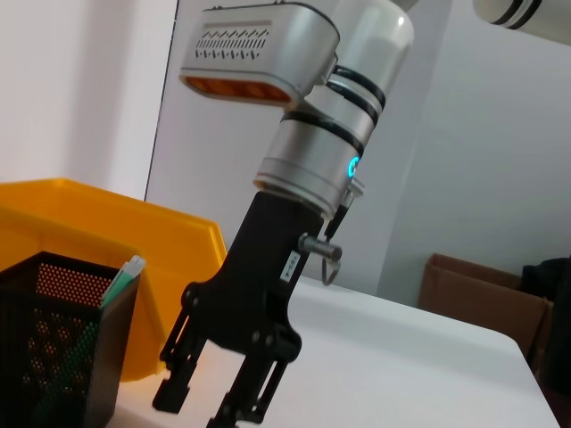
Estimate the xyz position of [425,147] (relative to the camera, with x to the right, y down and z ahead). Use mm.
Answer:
(717, -340, 2693)

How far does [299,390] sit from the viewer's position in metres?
0.490

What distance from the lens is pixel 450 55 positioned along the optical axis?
2556 millimetres

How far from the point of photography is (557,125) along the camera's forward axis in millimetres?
2576

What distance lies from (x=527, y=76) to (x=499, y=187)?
0.535 metres

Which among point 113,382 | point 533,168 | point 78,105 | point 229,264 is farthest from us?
point 533,168

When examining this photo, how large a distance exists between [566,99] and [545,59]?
0.700 feet

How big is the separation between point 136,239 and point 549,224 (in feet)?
8.576

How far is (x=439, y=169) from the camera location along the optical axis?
270.9cm

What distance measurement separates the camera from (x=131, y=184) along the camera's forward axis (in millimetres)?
831

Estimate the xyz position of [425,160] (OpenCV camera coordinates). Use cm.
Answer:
(72.1, -28.0, 270.8)

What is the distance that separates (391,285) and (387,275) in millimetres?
58

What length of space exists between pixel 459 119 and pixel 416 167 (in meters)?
0.301

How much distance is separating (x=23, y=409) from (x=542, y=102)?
2.695 m

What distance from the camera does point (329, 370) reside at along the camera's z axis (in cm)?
54.2

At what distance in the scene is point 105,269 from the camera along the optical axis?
14.96 inches

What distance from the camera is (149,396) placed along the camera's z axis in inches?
17.01

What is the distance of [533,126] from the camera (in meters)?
2.592

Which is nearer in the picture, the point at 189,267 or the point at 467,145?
the point at 189,267

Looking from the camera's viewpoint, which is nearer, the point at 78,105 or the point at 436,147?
the point at 78,105

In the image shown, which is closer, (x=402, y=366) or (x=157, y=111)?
(x=402, y=366)

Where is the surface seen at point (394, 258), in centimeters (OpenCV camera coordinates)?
(60.1, 22.0, 284.7)

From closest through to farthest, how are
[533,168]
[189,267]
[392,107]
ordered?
[189,267] → [392,107] → [533,168]
